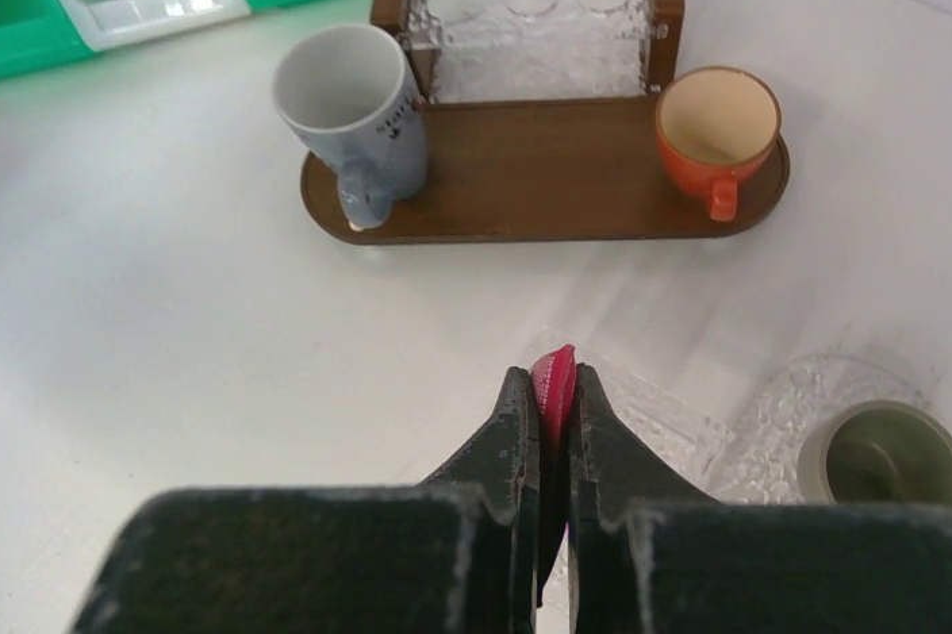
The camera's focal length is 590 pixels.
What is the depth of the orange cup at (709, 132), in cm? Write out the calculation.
Physical span ≈ 6.3 cm
Opposite edges: (659, 104), (762, 163)
Span in the image = √((762 - 659)² + (163 - 104)²) = 119 px
Distance = focal length × physical span / span in the image = 590 × 6.3 / 119 = 31.2 cm
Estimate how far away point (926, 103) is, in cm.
39.0
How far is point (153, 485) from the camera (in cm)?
33.8
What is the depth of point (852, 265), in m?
0.355
